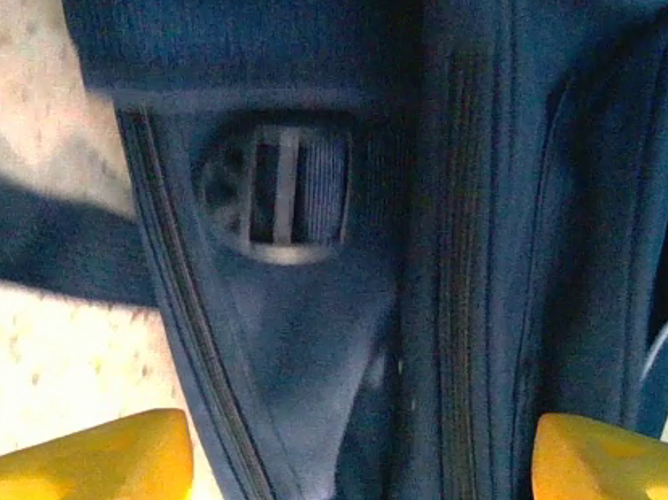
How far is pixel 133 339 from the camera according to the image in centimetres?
19.0

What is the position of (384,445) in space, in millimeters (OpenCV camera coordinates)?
(13, 51, 166)

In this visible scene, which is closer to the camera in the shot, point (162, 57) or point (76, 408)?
point (162, 57)

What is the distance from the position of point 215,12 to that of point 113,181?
7.6cm

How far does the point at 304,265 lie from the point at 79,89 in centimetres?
7.6

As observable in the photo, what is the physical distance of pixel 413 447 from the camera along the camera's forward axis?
158 mm

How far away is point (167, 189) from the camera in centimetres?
13.0

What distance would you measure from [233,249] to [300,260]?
0.049 feet

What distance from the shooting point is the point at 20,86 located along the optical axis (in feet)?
0.485

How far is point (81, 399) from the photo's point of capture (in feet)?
0.593

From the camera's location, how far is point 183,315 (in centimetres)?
14.4

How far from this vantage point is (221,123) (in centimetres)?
12.7

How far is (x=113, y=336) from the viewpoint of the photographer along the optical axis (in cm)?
18.4

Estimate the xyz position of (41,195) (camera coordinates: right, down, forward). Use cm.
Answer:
(-7.3, -1.4, 15.8)

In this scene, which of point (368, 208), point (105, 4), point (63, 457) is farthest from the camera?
point (368, 208)

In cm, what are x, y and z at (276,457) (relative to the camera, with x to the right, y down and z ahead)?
(-1.4, 5.2, 16.0)

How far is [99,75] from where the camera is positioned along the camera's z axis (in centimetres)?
11.6

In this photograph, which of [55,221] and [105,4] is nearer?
[105,4]

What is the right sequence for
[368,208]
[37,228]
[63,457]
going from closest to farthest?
[63,457] < [368,208] < [37,228]

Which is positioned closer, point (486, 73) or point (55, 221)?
point (486, 73)

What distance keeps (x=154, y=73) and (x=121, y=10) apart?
0.012m

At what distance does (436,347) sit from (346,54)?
0.068 metres

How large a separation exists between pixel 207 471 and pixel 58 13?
156mm
